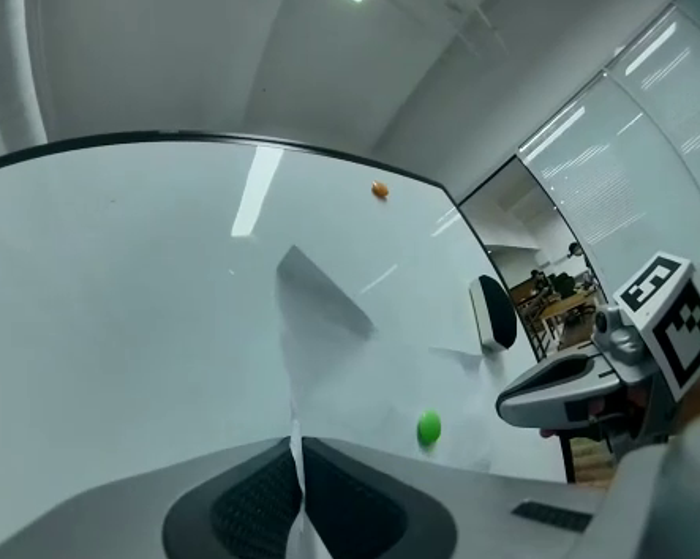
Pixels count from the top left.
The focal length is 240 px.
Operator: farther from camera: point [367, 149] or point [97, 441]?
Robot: Checking point [367, 149] against point [97, 441], the farther from the camera turns out to be point [367, 149].
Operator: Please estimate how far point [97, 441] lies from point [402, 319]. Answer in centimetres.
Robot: Point [402, 319] lies at a distance from point [97, 441] of about 26.8 cm.
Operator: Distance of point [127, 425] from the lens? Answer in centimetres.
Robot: Point [127, 425] is at a depth of 7.9 cm.
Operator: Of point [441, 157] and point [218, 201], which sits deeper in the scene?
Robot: Checking point [441, 157] against point [218, 201], the farther from the camera turns out to be point [441, 157].
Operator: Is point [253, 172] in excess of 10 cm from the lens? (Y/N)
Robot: Y
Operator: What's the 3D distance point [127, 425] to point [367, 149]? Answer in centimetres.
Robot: The real-world distance between point [127, 425] and point [367, 149] is approximately 322.2 cm.
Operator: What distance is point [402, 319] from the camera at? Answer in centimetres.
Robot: Point [402, 319] sits 25.0 cm from the camera.
